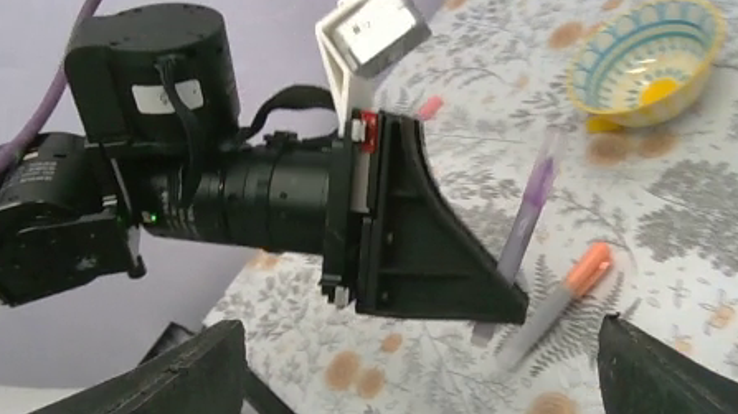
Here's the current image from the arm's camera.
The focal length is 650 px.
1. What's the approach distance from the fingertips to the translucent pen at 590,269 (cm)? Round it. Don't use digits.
Twenty-one centimetres
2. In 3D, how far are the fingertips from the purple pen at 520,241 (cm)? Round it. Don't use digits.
Twenty centimetres
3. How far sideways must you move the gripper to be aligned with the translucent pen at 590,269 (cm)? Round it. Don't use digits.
Twelve centimetres right
